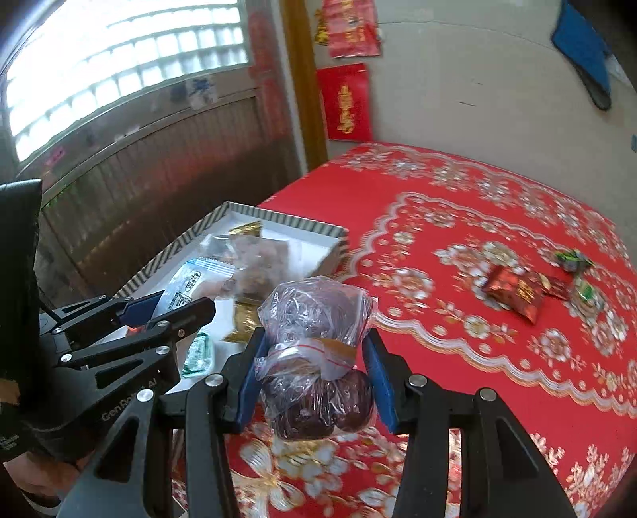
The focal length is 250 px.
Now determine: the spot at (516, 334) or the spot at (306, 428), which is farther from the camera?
the spot at (516, 334)
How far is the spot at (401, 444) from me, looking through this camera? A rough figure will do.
around 0.14m
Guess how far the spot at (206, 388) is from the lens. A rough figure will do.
around 0.07m
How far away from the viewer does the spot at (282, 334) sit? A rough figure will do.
around 0.11m
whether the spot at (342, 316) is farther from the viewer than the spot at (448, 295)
no
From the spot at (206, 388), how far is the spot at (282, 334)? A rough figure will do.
around 0.04m
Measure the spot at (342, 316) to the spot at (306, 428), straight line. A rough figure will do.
around 0.05m
